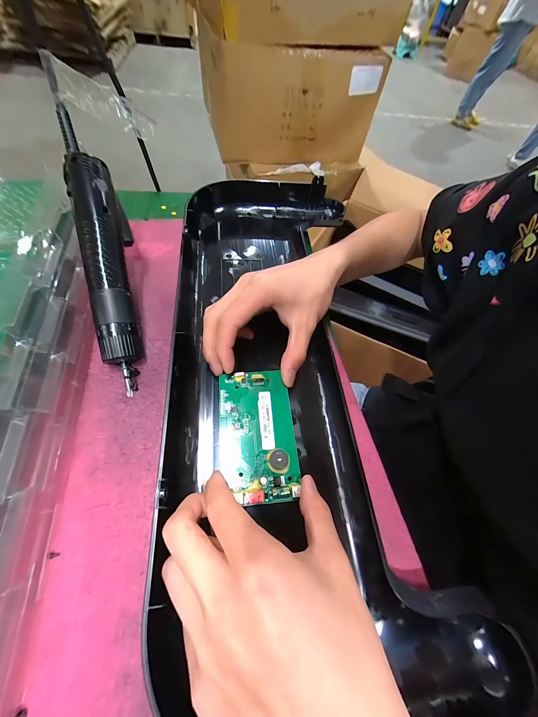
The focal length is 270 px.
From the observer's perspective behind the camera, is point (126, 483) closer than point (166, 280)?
Yes

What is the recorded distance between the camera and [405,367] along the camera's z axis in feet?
2.044

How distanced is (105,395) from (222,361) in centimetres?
10.9

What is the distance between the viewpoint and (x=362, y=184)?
92.9cm

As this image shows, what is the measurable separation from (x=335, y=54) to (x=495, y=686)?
120.2 centimetres

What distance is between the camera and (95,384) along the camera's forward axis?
0.242m

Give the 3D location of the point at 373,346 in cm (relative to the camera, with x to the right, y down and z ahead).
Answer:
(23.9, -2.7, 61.7)

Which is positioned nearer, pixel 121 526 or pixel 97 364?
pixel 121 526

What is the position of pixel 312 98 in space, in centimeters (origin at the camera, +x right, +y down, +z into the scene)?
(13.2, -79.0, 81.8)

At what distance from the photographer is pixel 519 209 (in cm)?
23.3

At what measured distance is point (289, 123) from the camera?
2.776ft

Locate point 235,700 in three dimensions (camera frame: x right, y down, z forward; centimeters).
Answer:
(-1.4, 13.9, 11.0)

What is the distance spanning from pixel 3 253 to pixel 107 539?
24.7cm

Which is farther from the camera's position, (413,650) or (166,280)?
(166,280)

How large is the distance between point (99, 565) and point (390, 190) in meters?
1.454

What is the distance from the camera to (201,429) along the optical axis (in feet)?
0.735

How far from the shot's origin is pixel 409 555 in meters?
0.194

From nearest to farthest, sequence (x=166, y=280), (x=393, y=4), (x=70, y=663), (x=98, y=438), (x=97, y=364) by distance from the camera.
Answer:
(x=70, y=663)
(x=98, y=438)
(x=97, y=364)
(x=166, y=280)
(x=393, y=4)

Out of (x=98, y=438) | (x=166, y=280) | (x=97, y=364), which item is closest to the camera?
(x=98, y=438)

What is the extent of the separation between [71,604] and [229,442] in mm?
133

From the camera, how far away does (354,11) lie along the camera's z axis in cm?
67.9

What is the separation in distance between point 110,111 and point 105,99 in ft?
0.036

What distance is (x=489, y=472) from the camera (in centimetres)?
24.9
